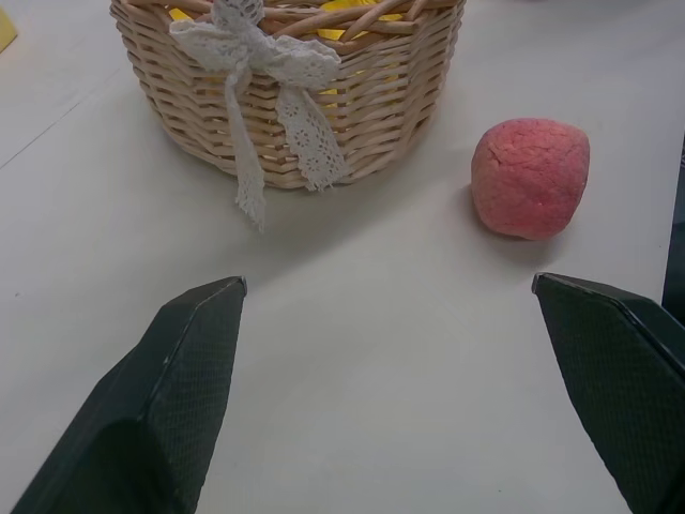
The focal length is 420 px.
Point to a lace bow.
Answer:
(257, 54)

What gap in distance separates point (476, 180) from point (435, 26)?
3.08 inches

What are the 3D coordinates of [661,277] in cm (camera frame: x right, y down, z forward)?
(17.5, 1.1, 22.8)

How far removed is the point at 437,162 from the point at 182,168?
0.165 metres

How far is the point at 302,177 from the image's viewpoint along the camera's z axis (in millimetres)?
233

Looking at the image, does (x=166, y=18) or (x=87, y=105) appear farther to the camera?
(x=87, y=105)

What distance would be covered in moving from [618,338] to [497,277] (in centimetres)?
16.2

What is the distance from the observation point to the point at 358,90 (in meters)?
0.198

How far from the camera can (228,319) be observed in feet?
0.292

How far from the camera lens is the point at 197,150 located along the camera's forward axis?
25.0cm

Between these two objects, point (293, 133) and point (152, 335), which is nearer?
point (152, 335)

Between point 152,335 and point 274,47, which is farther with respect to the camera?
point 274,47

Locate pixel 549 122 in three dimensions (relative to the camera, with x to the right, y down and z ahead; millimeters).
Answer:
(103, -67, 207)

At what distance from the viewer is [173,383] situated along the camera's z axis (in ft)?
0.204

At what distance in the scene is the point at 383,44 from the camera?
18.3 cm

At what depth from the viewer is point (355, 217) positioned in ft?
0.832

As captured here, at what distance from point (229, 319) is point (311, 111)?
0.132 metres

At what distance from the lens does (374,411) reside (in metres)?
0.192
